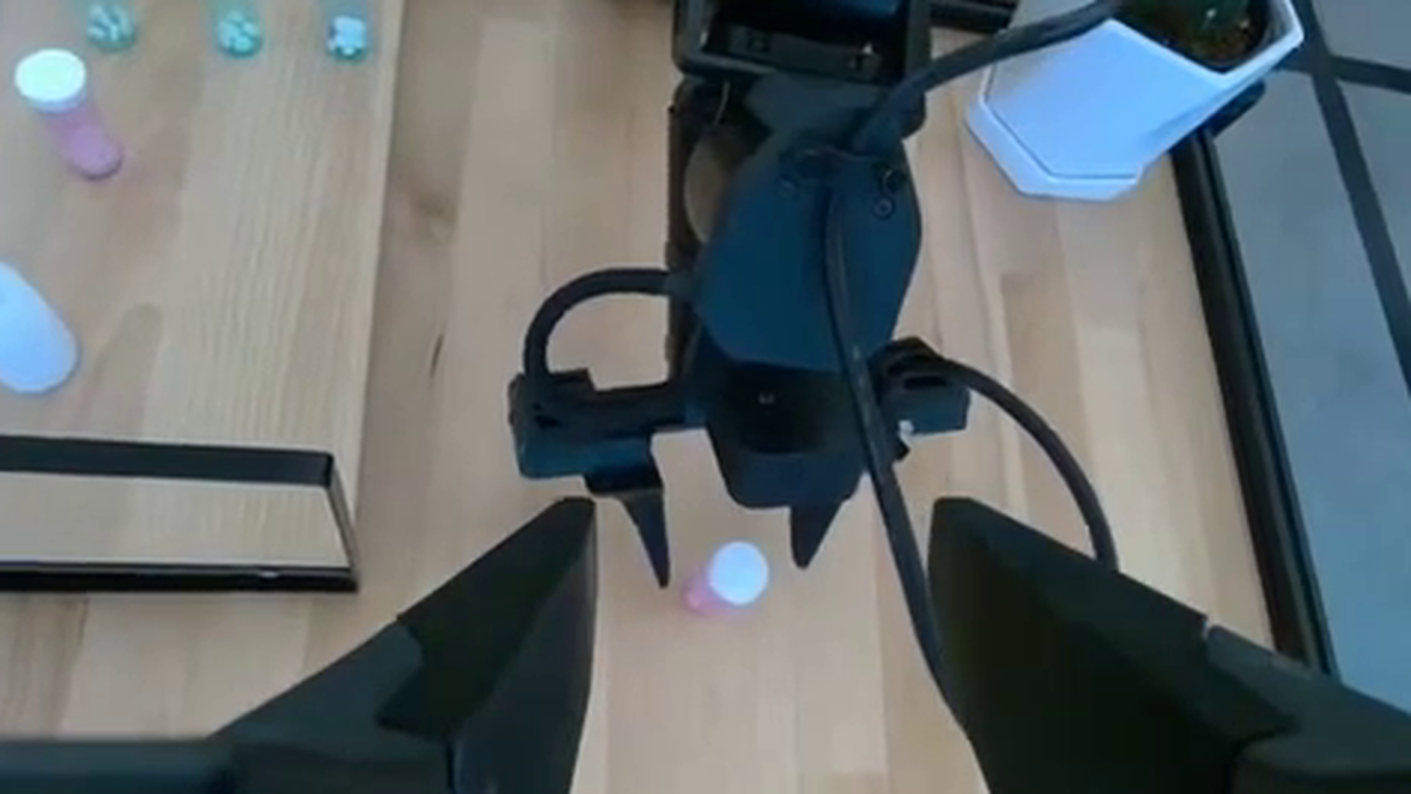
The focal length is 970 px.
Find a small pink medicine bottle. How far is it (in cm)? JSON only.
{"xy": [52, 79], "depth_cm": 39.6}
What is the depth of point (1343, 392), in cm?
180.3
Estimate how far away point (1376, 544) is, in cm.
168.8
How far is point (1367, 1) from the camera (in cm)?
229.0
